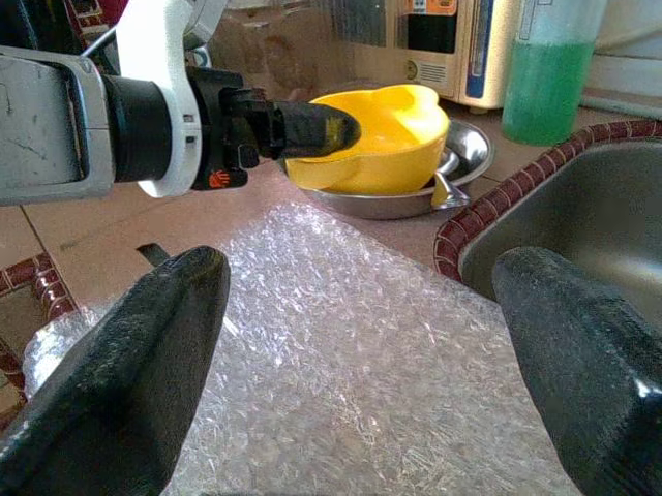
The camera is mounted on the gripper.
Question: The bubble wrap @ [352, 351] is how far from the camera? (Unit: cm) Number only.
Answer: 17.2

Question: What distance is there between the spot at pixel [217, 465] and the spot at pixel [150, 166]? (Unit: cm) Number only.
Answer: 12.7

Question: Pick the nearer of the spot at pixel [217, 465] and the spot at pixel [233, 202].
Answer: spot at pixel [217, 465]

Question: Depth-wise, which is further back, the spot at pixel [533, 103] or the spot at pixel [150, 166]?
Answer: spot at pixel [533, 103]

Question: Please compute the straight-line distance between the spot at pixel [533, 103] and the bubble wrap @ [352, 351]. (Unit: cm) Number only.
Answer: 29.2

Question: Not the pixel distance, the real one: how far is the spot at pixel [240, 374] from the spot at pixel [262, 195]? (Unit: cm) Number only.
Answer: 19.1

Question: What is the distance between the camera and the spot at pixel [240, 374]? (Unit: cm) Number only.
Answer: 17.0

